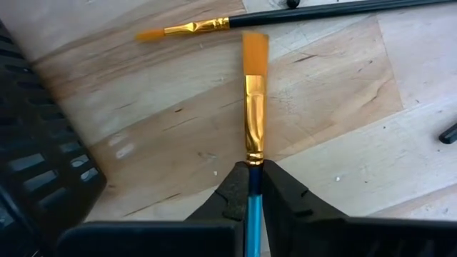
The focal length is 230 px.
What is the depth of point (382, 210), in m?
0.10
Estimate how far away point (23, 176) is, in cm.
6.8
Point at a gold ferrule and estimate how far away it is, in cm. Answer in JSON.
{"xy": [254, 81], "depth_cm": 8.8}
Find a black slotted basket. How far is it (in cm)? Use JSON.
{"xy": [53, 180], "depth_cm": 7.7}
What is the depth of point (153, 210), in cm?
10.5
